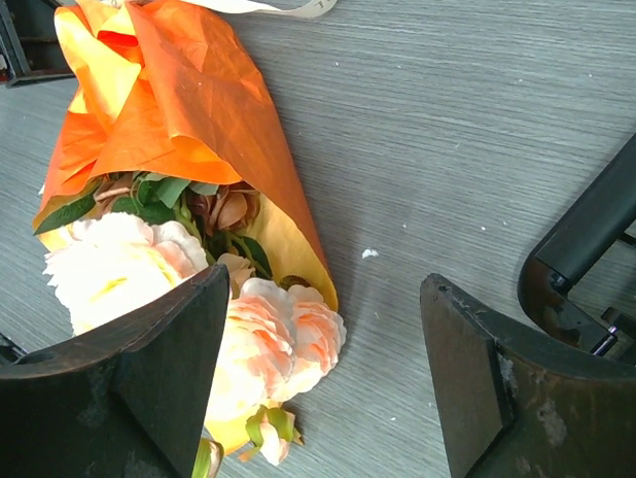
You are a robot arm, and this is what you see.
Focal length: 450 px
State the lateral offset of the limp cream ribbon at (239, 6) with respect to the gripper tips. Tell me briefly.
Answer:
Roughly 6.0 cm left.
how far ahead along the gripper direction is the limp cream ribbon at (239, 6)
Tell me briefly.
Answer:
Something like 22.5 cm.
